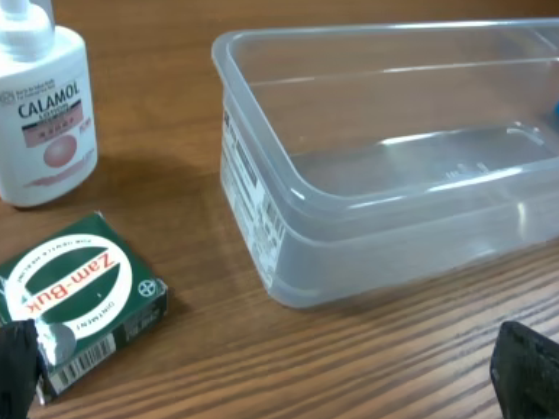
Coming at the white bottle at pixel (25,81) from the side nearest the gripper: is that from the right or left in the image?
right

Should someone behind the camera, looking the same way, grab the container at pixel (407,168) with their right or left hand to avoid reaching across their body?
right

